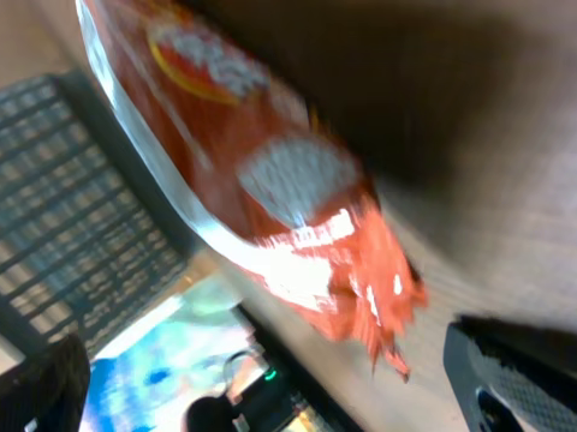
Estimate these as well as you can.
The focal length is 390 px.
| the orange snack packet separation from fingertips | 5.0cm |
